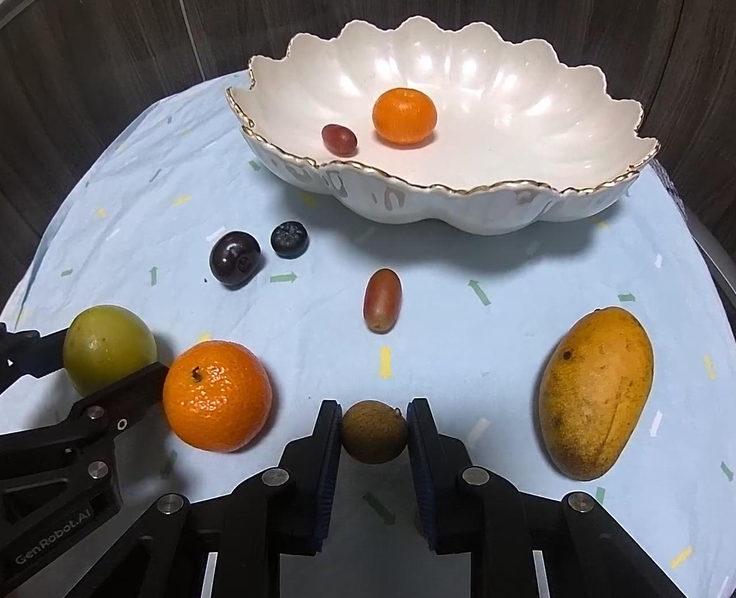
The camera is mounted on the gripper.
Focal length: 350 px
Question: Depth to the point at (106, 109), please. Answer in cm. Round it.
Answer: 35 centimetres.

Question: How far off is the point at (109, 426) from whoever took this picture (cm)? Round it.
Answer: Somewhere near 10 centimetres.

Question: Straight-line distance, the point at (123, 254) to the point at (331, 450) (cm)? Round it.
Answer: I'd say 21 centimetres.

Question: What's the camera depth reading for the point at (331, 450) (cm)? Round it.
Answer: About 9 centimetres.

Question: I'd like the distance from the camera to the point at (368, 209). Answer in cm. Round it.
Answer: The camera is 15 centimetres from the point at (368, 209).

Question: the depth at the point at (192, 273) (cm)? Round it.
Answer: Looks like 19 centimetres.

Question: When you look at this photo, can you tell me which of the two, the point at (134, 506) or the point at (123, 254), is positioned farther away from the camera that took it?
Answer: Farther: the point at (123, 254)

